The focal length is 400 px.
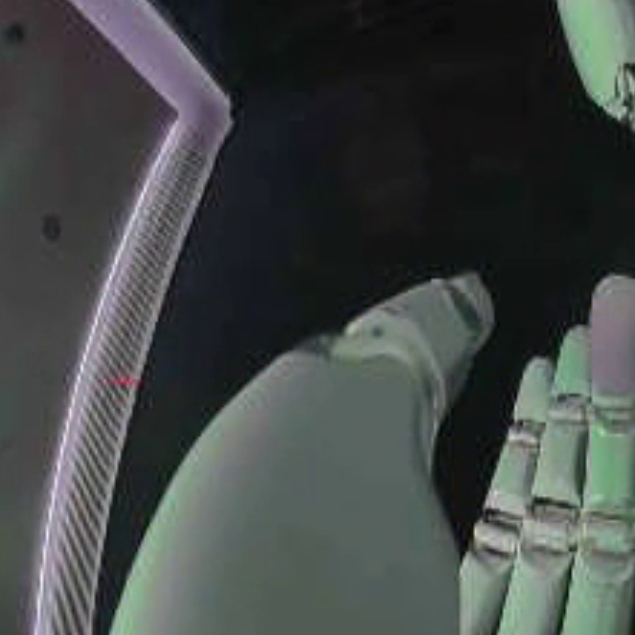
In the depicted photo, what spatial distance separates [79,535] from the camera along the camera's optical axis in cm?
92.4

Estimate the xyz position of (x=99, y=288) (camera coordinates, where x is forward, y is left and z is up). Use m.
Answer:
(1.194, 0.702, 0.103)

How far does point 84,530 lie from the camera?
93.8 centimetres

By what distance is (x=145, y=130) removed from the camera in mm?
1397

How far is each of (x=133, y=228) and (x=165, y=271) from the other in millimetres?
162

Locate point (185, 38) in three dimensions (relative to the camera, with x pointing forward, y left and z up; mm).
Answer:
(1507, 577, 933)

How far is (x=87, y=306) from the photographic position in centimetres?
115.8

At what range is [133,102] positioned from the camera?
1368 millimetres

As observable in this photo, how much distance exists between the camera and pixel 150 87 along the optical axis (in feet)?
4.68

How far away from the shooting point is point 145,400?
1101mm

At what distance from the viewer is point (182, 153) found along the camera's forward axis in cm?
148.4

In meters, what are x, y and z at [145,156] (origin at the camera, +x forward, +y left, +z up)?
(1.389, 0.641, 0.489)

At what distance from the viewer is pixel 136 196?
4.406 ft
